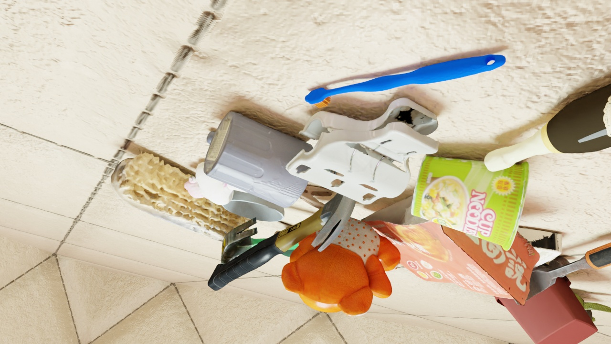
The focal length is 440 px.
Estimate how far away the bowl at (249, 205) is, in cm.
73.7
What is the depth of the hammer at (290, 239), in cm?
65.1
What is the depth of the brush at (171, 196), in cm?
74.0
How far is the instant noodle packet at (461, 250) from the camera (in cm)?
64.1
